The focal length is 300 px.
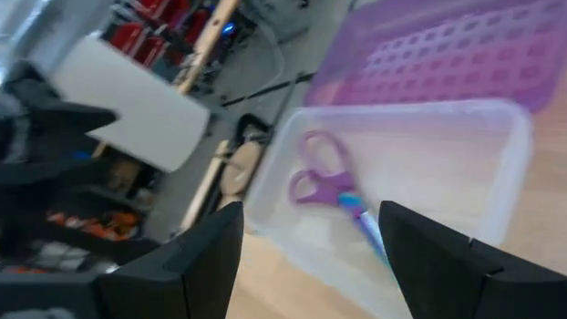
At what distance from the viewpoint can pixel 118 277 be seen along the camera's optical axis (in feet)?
0.128

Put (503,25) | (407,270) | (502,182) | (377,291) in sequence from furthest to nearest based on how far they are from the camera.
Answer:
(503,25), (377,291), (502,182), (407,270)

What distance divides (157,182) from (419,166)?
486.4cm

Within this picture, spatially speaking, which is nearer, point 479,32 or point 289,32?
point 479,32

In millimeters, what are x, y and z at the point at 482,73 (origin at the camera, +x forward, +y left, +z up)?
(207, -141, 61)

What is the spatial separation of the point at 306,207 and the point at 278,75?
292.5cm

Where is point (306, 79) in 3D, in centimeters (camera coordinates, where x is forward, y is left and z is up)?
(257.5, -20.2, 69.4)

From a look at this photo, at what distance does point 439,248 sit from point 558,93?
0.150m

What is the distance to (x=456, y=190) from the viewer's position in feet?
0.575

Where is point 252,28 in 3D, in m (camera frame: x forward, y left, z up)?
(4.340, 0.450, 1.924)

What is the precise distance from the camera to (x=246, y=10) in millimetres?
3313

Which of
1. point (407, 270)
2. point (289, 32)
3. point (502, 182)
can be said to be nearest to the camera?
point (407, 270)

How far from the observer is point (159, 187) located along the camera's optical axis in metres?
4.359

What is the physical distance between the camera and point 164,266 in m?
0.060

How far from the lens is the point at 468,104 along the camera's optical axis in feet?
0.568

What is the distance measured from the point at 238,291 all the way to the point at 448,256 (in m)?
0.538

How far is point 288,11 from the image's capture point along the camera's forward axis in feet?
11.399

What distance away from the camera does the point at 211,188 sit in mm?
803

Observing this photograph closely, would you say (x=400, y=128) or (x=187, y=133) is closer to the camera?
(x=400, y=128)

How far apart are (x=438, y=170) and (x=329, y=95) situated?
0.169 m

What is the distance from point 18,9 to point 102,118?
522.0 centimetres

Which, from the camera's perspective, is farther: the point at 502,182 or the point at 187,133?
the point at 187,133

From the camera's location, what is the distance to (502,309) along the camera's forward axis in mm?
54
